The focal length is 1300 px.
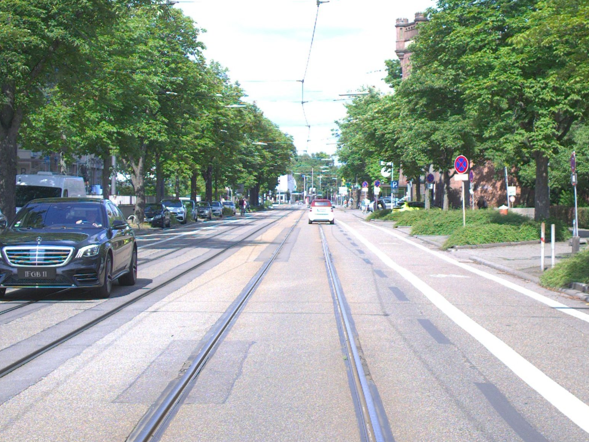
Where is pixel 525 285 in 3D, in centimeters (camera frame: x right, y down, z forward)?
(429, 119, 2417)

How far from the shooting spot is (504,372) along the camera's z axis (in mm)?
11661

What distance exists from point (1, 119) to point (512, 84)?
1937 cm

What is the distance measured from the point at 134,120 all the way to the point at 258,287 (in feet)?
115

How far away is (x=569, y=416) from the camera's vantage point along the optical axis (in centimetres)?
936

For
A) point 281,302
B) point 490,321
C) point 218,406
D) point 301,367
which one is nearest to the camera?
point 218,406

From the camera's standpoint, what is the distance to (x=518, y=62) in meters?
41.1

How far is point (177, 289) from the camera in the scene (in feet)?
71.6

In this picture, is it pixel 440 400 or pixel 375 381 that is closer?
pixel 440 400

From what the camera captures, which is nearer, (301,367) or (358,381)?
(358,381)

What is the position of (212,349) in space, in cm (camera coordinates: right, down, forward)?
(-82, 128, 1300)

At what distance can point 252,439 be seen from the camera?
8139 millimetres

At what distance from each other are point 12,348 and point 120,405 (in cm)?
398

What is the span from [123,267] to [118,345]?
712cm

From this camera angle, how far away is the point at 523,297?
21.1 meters

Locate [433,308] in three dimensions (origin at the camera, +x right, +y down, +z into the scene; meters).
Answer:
(2.00, 1.24, 18.69)

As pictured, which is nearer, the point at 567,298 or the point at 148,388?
the point at 148,388

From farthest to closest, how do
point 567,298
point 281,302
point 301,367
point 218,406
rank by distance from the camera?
point 567,298, point 281,302, point 301,367, point 218,406

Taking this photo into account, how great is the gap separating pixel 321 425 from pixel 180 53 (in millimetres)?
59171

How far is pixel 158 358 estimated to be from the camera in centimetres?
1235

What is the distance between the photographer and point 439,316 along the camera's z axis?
17.3 m

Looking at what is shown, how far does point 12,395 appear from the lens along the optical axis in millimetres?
9960

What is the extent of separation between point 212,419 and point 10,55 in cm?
2578
